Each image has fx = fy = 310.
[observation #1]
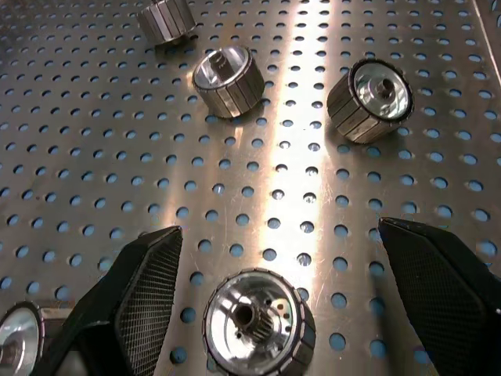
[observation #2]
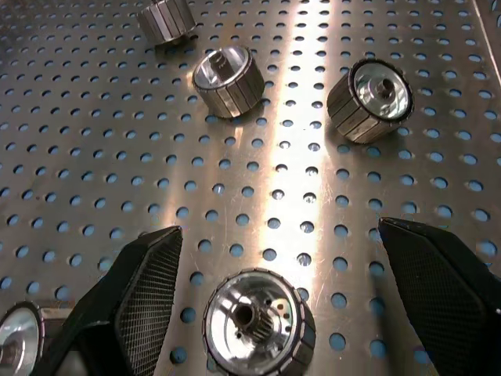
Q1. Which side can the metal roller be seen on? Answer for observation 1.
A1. right

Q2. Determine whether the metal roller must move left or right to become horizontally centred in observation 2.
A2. left

